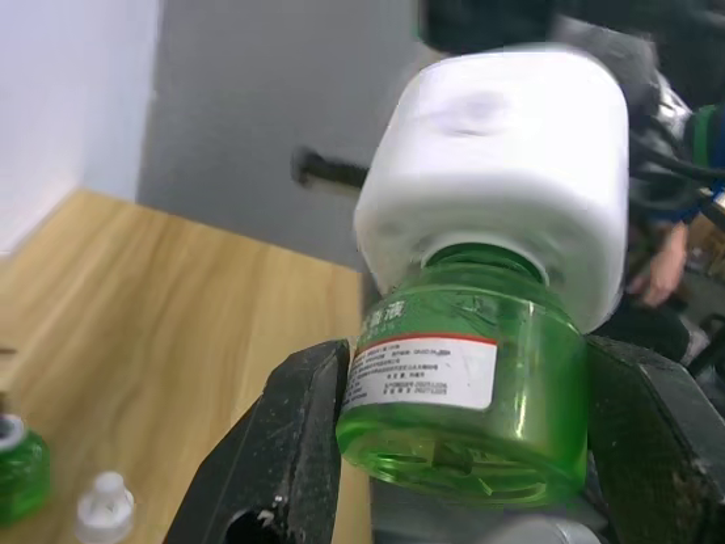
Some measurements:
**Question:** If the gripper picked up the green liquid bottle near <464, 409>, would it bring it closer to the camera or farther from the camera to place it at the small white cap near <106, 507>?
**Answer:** Farther.

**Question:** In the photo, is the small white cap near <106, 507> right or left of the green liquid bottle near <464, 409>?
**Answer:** Left.

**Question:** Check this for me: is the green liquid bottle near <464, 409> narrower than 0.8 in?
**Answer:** No.

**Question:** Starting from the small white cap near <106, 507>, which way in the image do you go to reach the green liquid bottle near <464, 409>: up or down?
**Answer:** Up.

